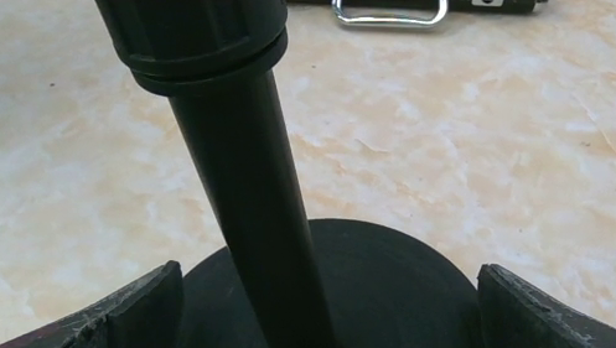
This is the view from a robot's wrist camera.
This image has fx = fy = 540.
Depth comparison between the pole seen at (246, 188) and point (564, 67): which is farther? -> I think point (564, 67).
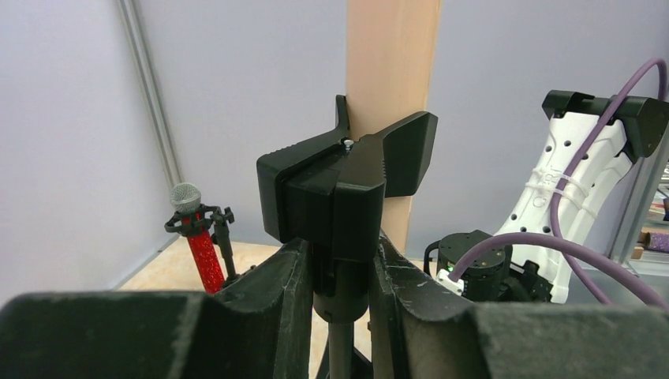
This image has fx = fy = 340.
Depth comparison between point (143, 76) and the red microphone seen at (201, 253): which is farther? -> I think point (143, 76).
